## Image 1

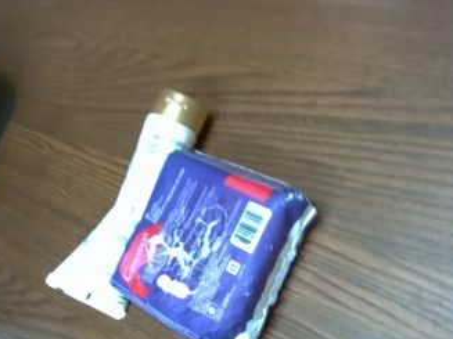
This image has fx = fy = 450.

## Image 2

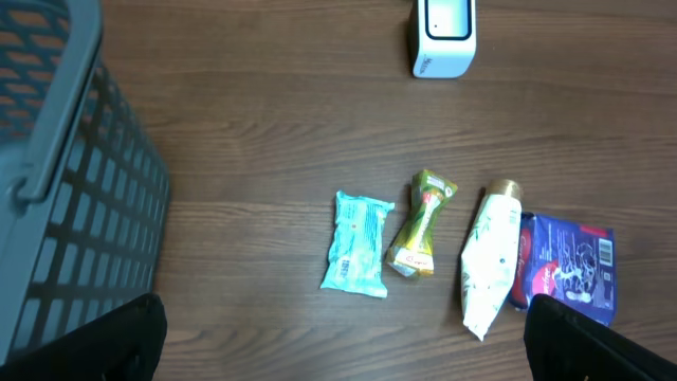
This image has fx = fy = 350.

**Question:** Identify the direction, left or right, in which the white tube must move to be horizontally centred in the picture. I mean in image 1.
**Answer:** right

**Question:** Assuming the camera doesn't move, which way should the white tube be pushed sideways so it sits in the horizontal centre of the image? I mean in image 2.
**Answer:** left

